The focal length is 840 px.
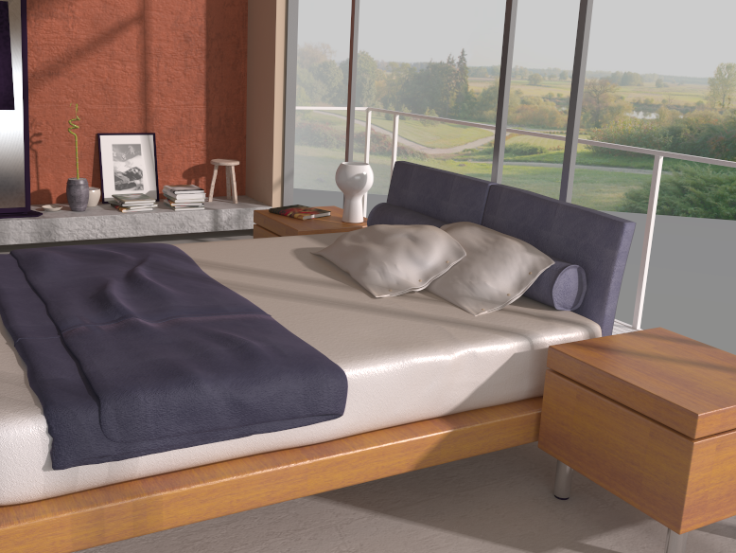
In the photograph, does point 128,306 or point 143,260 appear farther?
point 143,260

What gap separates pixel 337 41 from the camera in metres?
23.1

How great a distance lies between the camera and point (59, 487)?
7.40ft

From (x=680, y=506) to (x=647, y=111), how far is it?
2138 cm

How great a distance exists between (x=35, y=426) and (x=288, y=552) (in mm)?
892

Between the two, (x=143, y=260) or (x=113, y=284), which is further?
(x=143, y=260)

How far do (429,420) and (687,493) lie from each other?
2.77 feet

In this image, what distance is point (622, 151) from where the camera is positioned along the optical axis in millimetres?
22596

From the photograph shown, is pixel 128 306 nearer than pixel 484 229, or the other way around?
pixel 128 306

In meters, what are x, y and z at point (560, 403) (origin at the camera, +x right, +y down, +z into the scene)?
(0.66, 0.44, 2.90)

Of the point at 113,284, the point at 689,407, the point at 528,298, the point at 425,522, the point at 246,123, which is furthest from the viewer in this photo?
the point at 246,123

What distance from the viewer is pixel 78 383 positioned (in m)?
2.36

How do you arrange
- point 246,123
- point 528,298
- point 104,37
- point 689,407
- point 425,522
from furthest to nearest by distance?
point 246,123, point 104,37, point 528,298, point 425,522, point 689,407

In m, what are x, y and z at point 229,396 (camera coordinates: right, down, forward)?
(-0.40, 0.34, 2.41)

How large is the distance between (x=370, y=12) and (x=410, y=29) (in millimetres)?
1182

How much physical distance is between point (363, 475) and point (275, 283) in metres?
1.09

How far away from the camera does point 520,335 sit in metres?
3.03

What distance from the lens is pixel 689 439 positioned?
2.45m

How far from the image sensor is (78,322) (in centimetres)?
279

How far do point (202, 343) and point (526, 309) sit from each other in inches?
52.3

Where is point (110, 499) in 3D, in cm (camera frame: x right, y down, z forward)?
(-70, 61, 229)

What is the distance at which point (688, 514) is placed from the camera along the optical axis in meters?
2.51

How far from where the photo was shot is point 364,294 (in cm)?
343
